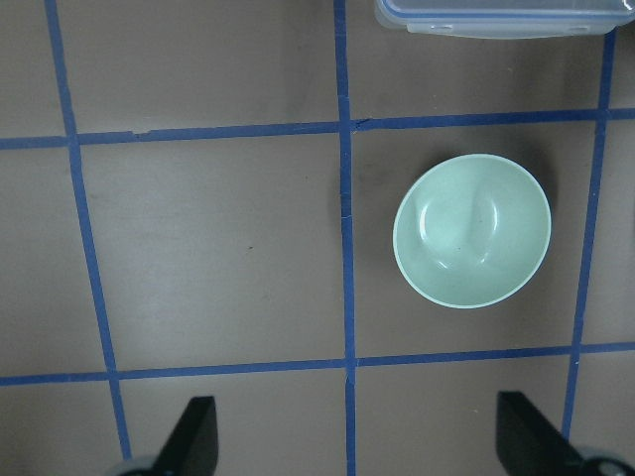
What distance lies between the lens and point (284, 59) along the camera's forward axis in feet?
1.315

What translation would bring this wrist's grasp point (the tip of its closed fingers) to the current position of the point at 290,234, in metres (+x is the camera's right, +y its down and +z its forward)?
(-0.040, -0.061, 0.281)

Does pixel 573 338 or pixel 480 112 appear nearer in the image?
pixel 480 112

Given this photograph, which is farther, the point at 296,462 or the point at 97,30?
the point at 296,462

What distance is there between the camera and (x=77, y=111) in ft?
1.333

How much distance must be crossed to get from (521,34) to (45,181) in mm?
421

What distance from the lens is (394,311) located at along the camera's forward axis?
1.527 ft

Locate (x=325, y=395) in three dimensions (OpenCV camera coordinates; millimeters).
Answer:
(7, 166, 487)

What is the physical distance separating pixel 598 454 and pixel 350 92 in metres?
0.485

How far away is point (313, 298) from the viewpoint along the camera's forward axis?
1.506ft

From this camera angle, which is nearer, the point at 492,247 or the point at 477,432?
the point at 492,247

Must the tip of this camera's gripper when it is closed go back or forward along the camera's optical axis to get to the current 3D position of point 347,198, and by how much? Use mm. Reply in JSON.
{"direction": "forward", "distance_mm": 274}

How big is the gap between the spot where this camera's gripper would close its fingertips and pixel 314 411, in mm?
356

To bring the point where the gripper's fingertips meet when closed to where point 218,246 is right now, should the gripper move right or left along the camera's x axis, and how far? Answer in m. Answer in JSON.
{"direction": "left", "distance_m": 0.108}

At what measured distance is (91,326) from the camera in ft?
1.507

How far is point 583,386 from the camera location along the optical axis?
49.4 centimetres

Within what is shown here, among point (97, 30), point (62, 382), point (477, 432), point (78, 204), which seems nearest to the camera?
point (97, 30)

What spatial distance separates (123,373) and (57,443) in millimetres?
117

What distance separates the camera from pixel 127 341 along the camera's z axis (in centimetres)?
46.5

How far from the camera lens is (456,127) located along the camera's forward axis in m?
0.421

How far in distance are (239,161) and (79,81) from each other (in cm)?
15.2

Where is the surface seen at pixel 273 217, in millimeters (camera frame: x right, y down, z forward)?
(-44, -19, 437)

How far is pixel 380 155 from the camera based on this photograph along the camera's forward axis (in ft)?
1.394

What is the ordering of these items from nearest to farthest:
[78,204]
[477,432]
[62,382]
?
[78,204] → [62,382] → [477,432]

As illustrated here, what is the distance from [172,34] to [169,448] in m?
0.370

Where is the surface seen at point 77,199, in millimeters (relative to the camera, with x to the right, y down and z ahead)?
(-223, -35, 426)

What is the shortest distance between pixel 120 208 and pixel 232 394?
22.0 cm
